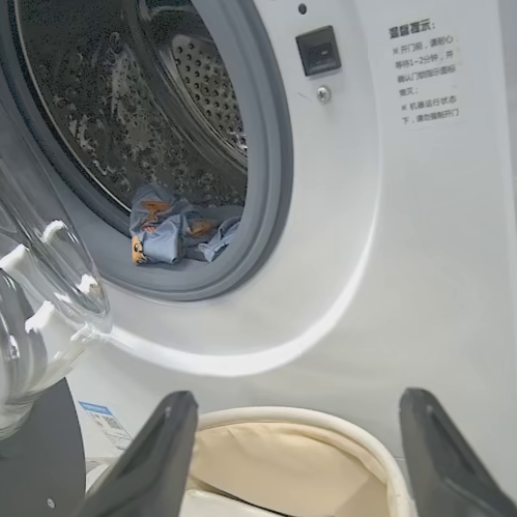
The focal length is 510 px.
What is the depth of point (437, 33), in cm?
23.6
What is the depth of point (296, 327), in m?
0.44
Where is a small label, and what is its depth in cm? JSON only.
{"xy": [423, 46], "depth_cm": 24.3}
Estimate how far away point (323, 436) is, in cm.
45.1
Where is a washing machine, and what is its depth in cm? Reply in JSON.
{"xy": [336, 95], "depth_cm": 29.5}
